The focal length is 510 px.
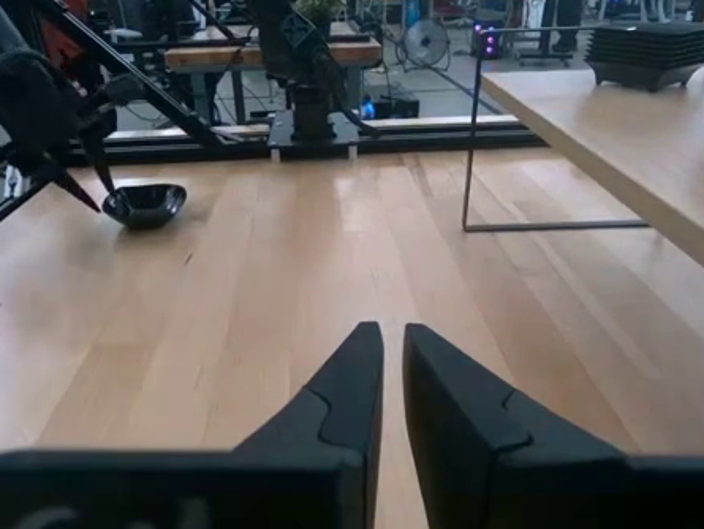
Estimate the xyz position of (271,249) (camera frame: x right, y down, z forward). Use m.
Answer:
(-0.079, -0.015, 0.504)

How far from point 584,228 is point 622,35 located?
0.183 metres

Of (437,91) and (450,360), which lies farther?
(437,91)

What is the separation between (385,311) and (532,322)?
0.112m

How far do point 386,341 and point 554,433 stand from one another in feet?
1.030

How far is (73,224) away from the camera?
0.568 m

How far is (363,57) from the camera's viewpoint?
1.187m

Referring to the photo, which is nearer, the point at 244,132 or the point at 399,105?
the point at 244,132

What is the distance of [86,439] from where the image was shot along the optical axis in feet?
0.971

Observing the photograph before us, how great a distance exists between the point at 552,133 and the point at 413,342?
0.331 m

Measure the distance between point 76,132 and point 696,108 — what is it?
1.721ft

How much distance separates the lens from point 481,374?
0.263 feet

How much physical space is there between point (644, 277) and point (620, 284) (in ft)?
0.083

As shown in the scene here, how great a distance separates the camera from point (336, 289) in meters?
0.438

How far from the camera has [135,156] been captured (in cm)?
73.6

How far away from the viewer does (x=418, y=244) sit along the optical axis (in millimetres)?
504

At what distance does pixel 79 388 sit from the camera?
33.5cm

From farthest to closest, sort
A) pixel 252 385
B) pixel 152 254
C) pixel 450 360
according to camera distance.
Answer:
pixel 152 254 > pixel 252 385 > pixel 450 360

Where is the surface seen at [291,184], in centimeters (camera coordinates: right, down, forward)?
(-7.7, -10.1, 65.3)

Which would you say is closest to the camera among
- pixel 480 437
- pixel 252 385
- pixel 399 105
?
pixel 480 437

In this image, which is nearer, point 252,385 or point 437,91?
point 252,385

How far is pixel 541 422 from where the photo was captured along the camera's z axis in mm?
66

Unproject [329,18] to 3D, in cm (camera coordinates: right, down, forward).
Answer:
(-2.9, -32.1, 67.4)
